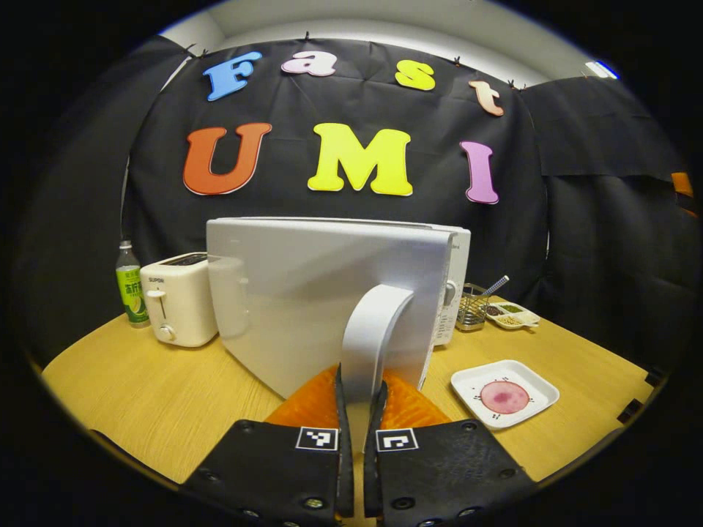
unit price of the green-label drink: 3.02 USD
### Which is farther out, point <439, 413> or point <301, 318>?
point <301, 318>

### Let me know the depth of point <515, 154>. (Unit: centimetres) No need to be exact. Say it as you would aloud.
seventy-seven centimetres

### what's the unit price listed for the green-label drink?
3.02 USD

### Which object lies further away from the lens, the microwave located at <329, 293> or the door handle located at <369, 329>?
the microwave

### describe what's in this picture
A gripper with orange fingers is at the curved handle of a silver appliance door on a wooden table, with a white toaster, a green-labelled bottle, a wire basket and a white tray around it, and colorful letters reading Fast UMI on a black curtain behind.

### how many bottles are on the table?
There is one bottle.

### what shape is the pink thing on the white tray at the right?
It's round and flat, like a disc.

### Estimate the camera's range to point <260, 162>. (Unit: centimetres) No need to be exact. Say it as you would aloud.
sixty-four centimetres

